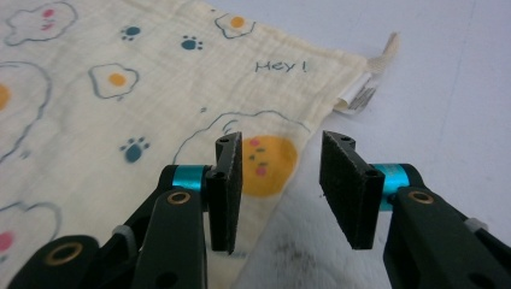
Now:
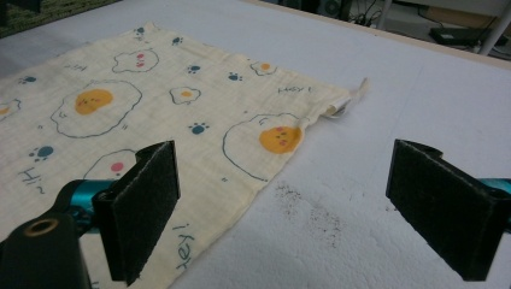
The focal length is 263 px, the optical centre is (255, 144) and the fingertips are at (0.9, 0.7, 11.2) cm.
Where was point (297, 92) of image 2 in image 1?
[285, 72]
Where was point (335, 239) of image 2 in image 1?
out of view
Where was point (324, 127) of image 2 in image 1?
[332, 127]
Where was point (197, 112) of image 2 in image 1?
[132, 116]
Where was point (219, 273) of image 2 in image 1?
out of view
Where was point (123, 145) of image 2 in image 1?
[17, 192]
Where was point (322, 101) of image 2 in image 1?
[325, 92]
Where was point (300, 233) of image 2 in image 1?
out of view
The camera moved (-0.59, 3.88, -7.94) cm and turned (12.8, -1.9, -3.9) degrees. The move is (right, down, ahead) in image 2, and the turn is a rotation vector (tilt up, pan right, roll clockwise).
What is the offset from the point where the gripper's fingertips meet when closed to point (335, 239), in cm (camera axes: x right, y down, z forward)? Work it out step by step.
Match in image 1: out of view, so can't triangulate
Depth ≈ 15.5 cm
Right of the camera = (x − centre x) × depth ÷ focal length = (335 − 255) × 15.5 ÷ 263 = 4.7 cm
Down from the camera = (y − centre y) × depth ÷ focal length = (239 − 144) × 15.5 ÷ 263 = 5.6 cm
Offset = (right, down, depth) − fingertips = (4.7, 5.6, 15.5) − (0.9, 0.7, 11.2) = (3.8, 4.9, 4.3) cm
If I closed now, would that point be between the fingertips? no
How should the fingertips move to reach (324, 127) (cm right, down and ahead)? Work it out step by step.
Match in image 1: (332, 127)
Lens distortion: small
Corrected for the turn = (332, 127) rotated by (-12.8, 1.9, 3.9) degrees = (342, 192)
Shift in y = 192 − 127 = 65 px
Pixels from centre = 192 − 144 = 48 px
Depth = (focal length × move down − pixels from centre × move ahead) ÷ shift = (263 × 3.88 − 48 × (-7.94)) ÷ 65 = (1020.44 − (-381.12)) ÷ 65 = 1401.56 ÷ 65 = 21.6 cm
Right of the camera = (x − centre x) × depth ÷ focal length = (324 − 255) × 21.6 ÷ 263 = 5.7 cm
Down from the camera = (y − centre y) × depth ÷ focal length = (127 − 144) × 21.6 ÷ 263 = -1.4 cm
Offset = (right, down, depth) − fingertips = (5.7, -1.4, 21.6) − (0.9, 0.7, 11.2) = (4.8, -2.1, 10.4) cm
If I closed now, would that point be between the fingertips? no
